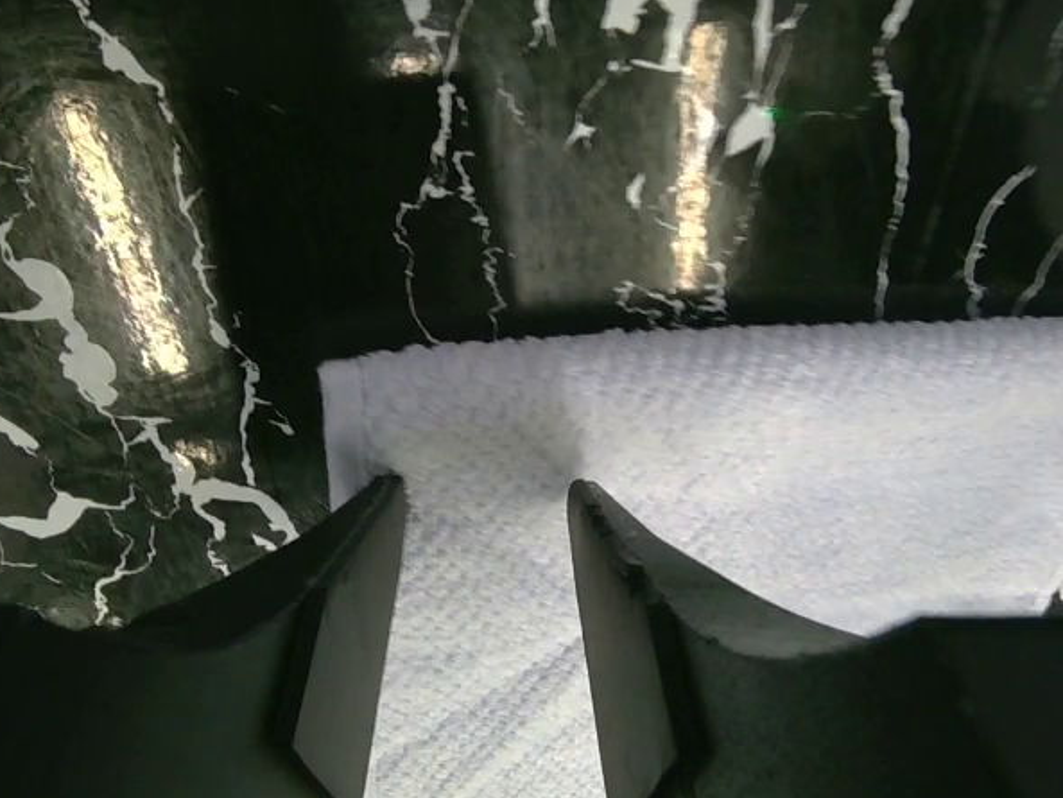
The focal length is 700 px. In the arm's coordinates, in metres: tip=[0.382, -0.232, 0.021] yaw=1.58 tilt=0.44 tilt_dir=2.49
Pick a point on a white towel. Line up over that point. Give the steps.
White towel: pixel (866, 474)
Where the gripper would land: (477, 486)
Error right in the picture ≈ 0.100 m
Error up in the picture ≈ -0.010 m
Picture right, in the arm's axes = (cos(yaw), sin(yaw)) = (cos(1.58), sin(1.58)) = (-0.009, 1.000)
Picture up, in the arm's axes = (-sin(yaw), cos(yaw)) = (-1.000, -0.009)
Move = error right × picture right + error up × picture up = 0.100 × (-0.009, 1.000) + (-0.010) × (-1.000, -0.009) = (0.009, 0.100) m
Target = tip + move = (0.382, -0.232) + (0.009, 0.100) = (0.391, -0.132) m
Length of the move = √(0.009² + 0.100²) = 0.100 m
Lined up to begin with (within 0.02 m)? 0.100 ≥ 0.02, so no
